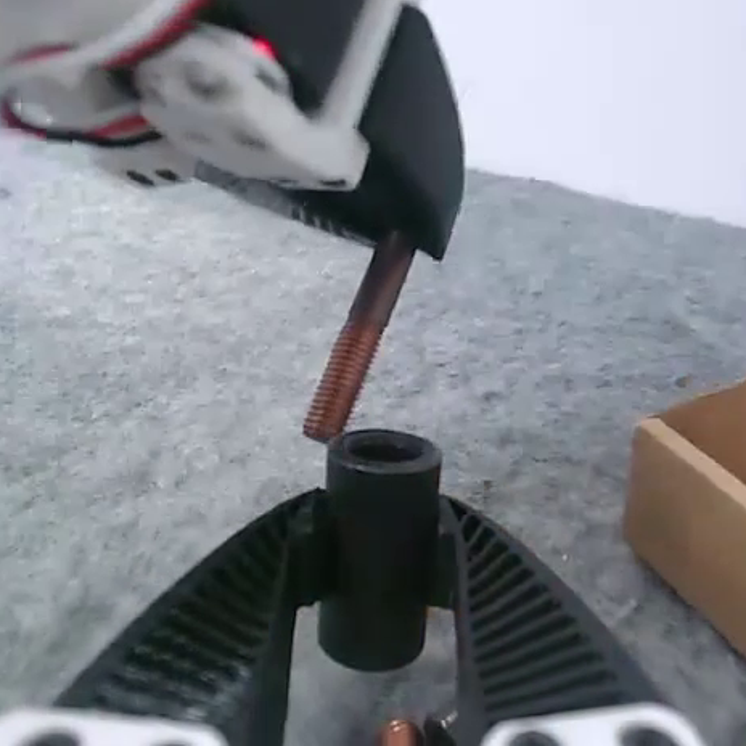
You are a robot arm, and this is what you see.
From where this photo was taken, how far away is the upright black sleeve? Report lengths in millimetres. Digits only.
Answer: 114
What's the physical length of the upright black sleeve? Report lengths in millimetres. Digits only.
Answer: 40
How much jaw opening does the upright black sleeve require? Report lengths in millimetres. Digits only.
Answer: 17
